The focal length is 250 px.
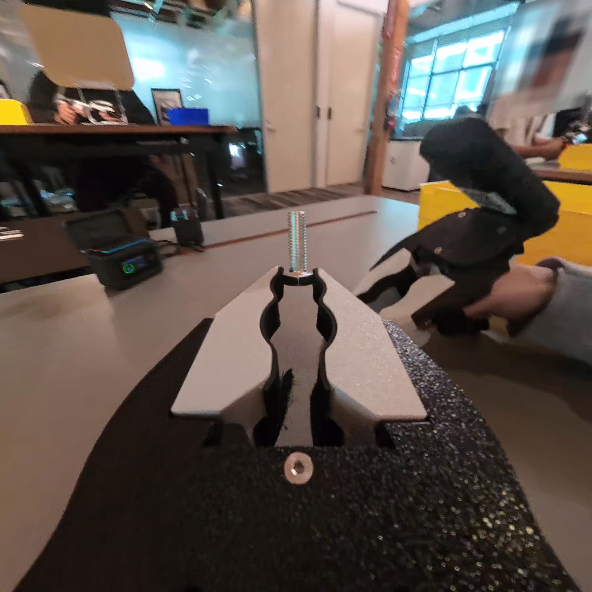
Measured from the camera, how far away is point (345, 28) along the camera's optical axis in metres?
3.674

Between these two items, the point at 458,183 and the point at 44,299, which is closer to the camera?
the point at 458,183

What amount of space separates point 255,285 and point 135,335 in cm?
21.0

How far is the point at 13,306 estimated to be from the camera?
0.302m

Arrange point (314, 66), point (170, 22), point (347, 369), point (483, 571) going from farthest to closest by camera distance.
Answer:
point (314, 66)
point (170, 22)
point (347, 369)
point (483, 571)

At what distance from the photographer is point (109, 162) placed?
4.659ft

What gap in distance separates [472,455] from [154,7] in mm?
4298

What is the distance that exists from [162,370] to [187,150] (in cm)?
172.0

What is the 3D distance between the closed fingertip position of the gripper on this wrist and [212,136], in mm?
1699

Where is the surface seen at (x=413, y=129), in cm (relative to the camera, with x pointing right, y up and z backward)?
(231.2, 326.1, -487.0)

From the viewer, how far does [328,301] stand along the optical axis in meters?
0.105

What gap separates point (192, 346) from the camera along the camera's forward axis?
8.3cm

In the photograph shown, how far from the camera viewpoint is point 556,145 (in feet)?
4.490

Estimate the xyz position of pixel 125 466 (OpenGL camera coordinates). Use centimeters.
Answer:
(-3.6, -3.6, -5.3)

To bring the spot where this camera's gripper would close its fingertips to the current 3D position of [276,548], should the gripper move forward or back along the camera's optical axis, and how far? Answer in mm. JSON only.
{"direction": "back", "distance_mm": 112}

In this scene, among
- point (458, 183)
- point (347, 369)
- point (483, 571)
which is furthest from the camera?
point (458, 183)

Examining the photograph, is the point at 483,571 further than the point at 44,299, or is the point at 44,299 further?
the point at 44,299

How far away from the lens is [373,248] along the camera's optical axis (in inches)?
17.94

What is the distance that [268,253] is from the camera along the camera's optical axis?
0.434 metres

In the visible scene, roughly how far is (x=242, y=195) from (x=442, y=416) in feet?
14.406

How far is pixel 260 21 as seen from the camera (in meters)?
3.115

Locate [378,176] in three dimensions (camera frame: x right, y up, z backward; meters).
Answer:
(1.174, 1.695, -3.523)

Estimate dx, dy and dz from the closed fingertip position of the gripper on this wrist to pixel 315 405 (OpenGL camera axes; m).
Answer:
(0.014, -0.099, -0.038)

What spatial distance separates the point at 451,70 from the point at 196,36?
14.392 ft

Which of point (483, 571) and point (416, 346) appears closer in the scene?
point (483, 571)

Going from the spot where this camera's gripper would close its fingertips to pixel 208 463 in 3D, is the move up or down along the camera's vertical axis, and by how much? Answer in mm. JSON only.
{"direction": "down", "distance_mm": 49}

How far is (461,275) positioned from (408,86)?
656.3 centimetres
